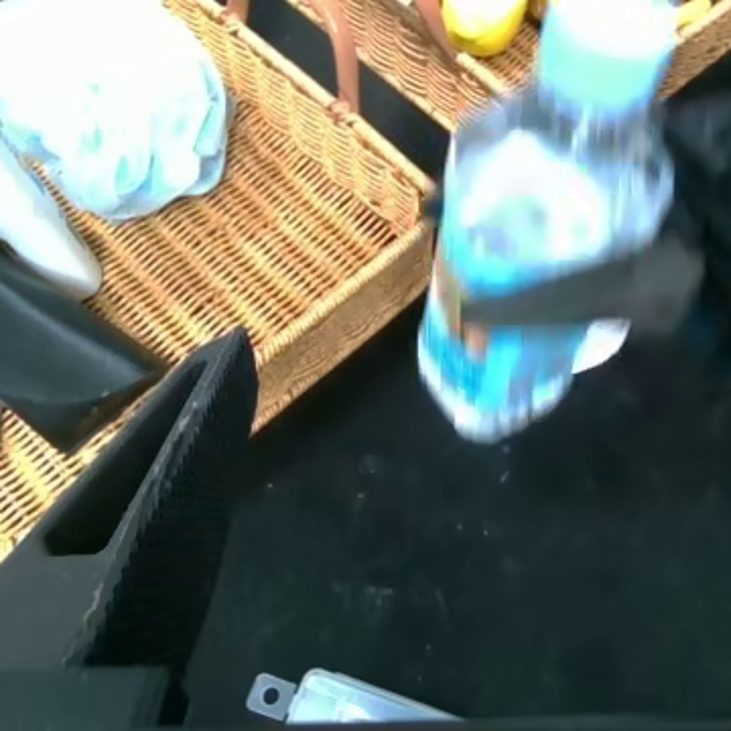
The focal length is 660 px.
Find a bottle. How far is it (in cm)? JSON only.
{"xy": [559, 175], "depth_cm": 18.0}
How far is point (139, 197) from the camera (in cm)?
34.9
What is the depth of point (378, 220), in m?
0.414
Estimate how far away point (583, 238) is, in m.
0.190
